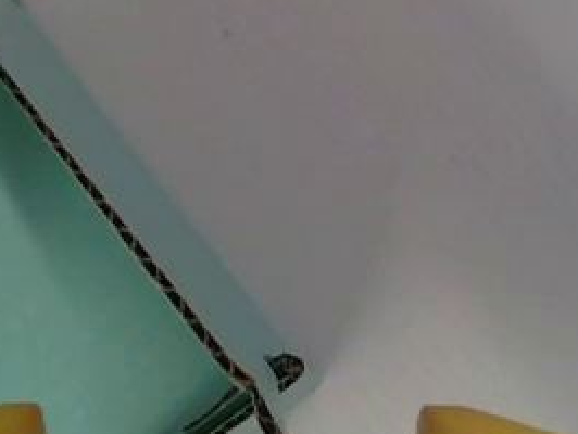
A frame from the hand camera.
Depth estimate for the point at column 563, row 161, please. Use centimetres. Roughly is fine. About 23 centimetres.
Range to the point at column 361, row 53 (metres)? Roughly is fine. About 0.24 metres.
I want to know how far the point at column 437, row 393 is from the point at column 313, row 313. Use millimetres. About 37 millimetres.
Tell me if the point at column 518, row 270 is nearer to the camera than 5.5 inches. Nope.
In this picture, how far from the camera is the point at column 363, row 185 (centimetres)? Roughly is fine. About 24 centimetres.
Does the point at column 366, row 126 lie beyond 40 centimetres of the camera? Nope.
